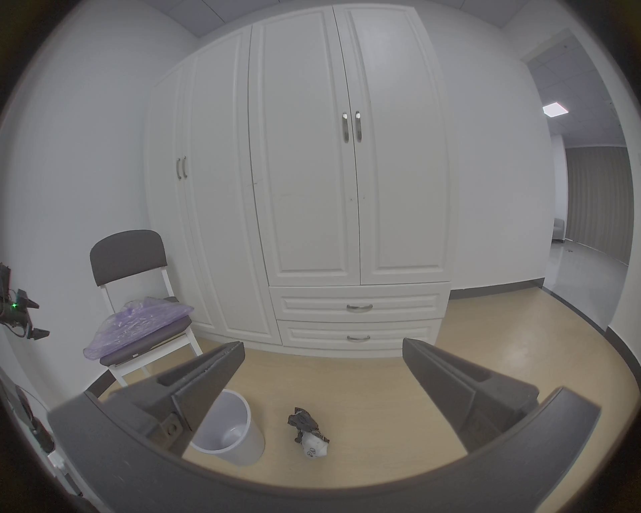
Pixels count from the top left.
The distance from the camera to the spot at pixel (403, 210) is 580 mm.
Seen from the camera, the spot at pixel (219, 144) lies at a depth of 594 mm.
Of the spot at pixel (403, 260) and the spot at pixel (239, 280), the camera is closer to the spot at pixel (403, 260).
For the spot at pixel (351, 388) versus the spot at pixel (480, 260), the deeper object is the spot at pixel (480, 260).
